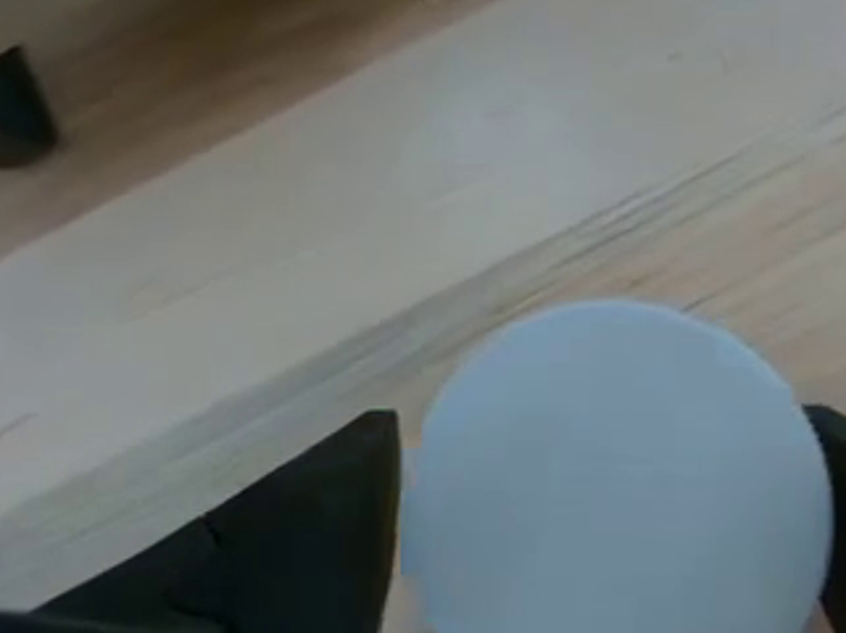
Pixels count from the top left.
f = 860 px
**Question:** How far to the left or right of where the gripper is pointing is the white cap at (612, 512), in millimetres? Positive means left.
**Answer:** -1

